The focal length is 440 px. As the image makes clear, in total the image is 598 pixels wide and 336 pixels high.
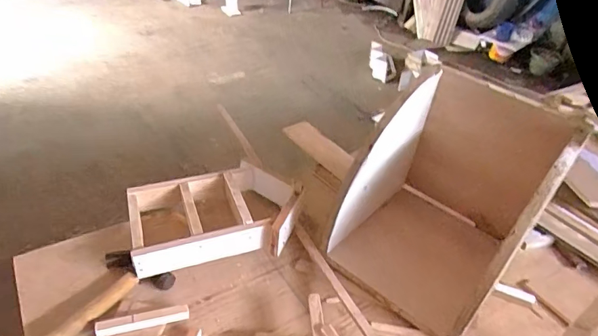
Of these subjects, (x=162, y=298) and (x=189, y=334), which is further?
(x=162, y=298)

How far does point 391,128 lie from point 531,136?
0.29 m

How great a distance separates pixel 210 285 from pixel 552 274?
2.283 ft

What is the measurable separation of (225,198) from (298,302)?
0.27 metres

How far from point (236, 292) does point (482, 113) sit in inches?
23.32

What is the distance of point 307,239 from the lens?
2.975 ft

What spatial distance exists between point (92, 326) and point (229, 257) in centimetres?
25.2

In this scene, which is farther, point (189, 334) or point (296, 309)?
point (296, 309)

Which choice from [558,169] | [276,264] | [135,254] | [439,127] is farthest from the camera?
[439,127]

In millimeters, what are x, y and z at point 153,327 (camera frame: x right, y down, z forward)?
(-233, 255, 702)

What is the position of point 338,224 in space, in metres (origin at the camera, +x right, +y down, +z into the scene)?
(0.072, 0.103, 0.808)

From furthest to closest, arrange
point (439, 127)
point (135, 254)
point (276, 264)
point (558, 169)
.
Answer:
point (439, 127) > point (276, 264) > point (135, 254) > point (558, 169)

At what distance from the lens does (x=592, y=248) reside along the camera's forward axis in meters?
0.94

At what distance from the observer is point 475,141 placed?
36.94 inches

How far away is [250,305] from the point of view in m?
0.78

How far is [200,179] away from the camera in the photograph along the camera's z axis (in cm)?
94.6

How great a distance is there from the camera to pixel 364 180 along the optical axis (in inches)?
31.81

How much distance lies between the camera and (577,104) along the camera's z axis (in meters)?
1.58

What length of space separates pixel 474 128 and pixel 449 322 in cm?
40.6

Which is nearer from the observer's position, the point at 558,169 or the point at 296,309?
the point at 558,169

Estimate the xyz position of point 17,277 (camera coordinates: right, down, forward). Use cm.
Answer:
(-50.6, 19.7, 78.7)

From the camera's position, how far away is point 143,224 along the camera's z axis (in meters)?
0.92

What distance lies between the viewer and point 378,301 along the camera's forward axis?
0.81m
